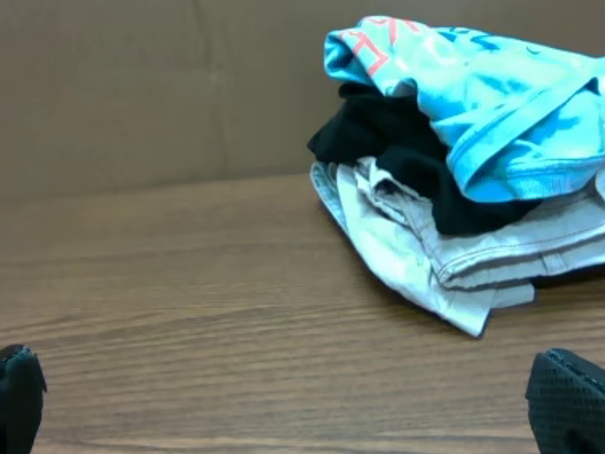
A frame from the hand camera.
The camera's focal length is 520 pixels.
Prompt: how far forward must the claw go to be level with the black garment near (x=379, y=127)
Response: 34.1 cm

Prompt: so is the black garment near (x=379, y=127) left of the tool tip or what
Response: no

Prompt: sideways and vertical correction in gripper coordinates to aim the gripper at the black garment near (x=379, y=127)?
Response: 7.7 cm to the right, 6.5 cm down

